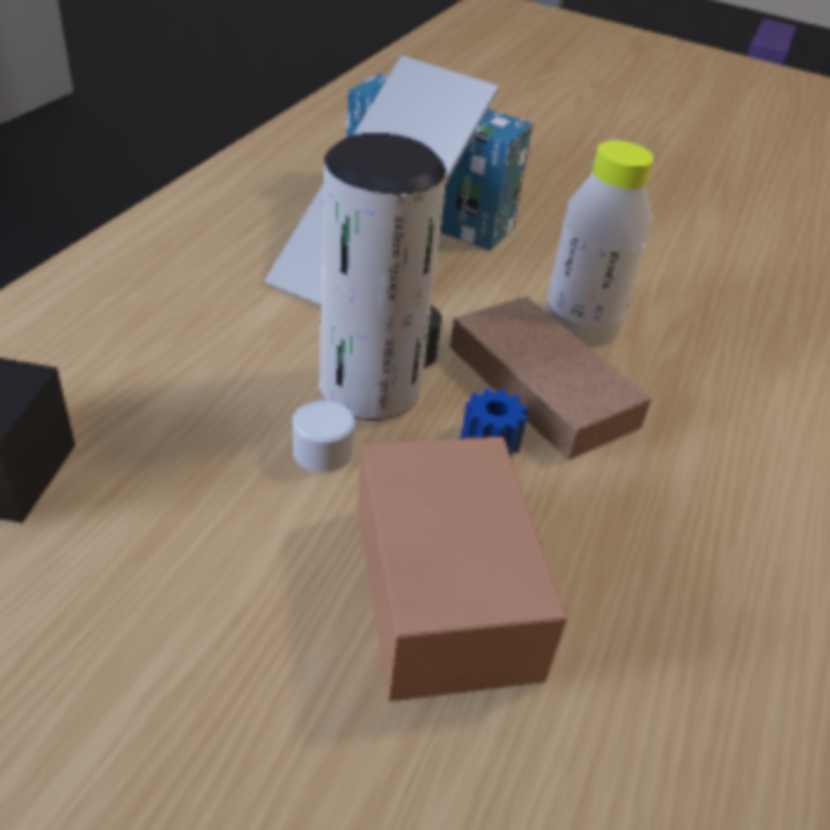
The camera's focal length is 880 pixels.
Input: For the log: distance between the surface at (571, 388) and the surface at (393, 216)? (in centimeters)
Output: 13.9 centimetres
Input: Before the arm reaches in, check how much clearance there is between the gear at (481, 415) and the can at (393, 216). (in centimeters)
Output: 2.9 centimetres
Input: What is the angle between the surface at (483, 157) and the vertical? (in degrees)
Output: 0°
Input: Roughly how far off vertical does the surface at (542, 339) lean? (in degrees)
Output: 90°
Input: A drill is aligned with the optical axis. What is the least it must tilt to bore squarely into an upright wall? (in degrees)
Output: 41°
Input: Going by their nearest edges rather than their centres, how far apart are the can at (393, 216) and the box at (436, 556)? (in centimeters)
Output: 5.8 centimetres
